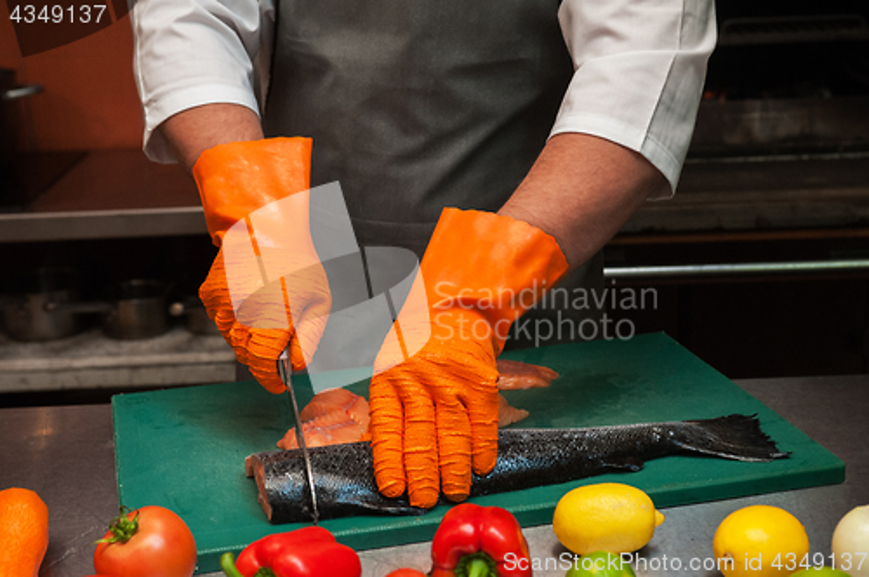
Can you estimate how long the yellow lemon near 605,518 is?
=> 86 mm.
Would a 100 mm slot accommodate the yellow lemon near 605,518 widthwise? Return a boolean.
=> True
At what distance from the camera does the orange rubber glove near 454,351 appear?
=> 1076 mm.
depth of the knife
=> 1082 mm.
